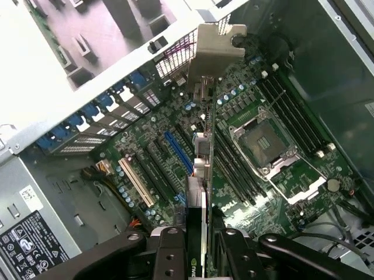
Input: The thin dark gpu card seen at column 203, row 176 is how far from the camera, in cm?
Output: Approximately 15.5 cm.
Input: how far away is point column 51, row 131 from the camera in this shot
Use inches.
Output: Approximately 9.7 in.
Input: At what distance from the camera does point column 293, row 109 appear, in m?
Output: Approximately 0.355 m.
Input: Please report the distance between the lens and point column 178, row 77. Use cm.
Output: Approximately 35.0 cm.
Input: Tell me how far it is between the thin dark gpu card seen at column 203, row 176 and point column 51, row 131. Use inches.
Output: Approximately 7.3 in.
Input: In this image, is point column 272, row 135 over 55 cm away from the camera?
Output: No.
